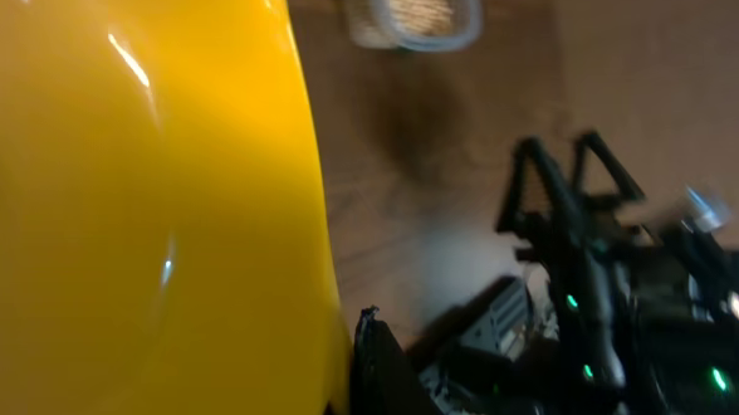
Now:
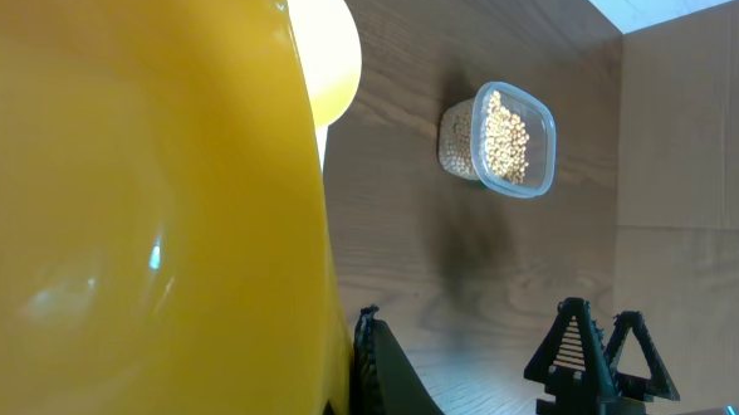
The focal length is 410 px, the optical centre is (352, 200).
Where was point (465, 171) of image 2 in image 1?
[383, 40]
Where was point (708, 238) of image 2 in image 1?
[649, 30]
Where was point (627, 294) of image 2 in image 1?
[585, 115]
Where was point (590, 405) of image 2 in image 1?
[563, 237]
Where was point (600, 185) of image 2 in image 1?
[534, 10]
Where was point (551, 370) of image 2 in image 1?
[518, 217]
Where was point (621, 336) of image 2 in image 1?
[581, 160]
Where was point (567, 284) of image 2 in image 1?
[526, 124]
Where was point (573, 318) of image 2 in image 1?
[530, 161]
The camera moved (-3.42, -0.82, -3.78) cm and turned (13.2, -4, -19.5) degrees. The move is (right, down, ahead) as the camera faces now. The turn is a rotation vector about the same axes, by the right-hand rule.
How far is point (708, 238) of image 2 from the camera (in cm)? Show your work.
In image 1: (649, 30)
Lens distortion: small
With the camera's turn undone = (649, 30) rotated by (-13.2, 4, 19.5) degrees = (707, 237)
Disparity in x = 707 − 708 = -1 px, too small to triangulate
Estimated depth ≈ 70.7 cm
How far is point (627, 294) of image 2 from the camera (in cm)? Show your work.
In image 1: (585, 115)
Lens distortion: small
With the camera's turn undone = (585, 115) rotated by (-13.2, 4, 19.5) degrees = (624, 298)
Disparity in y = 298 − 294 = 4 px, too small to triangulate
Estimated depth ≈ 78.9 cm
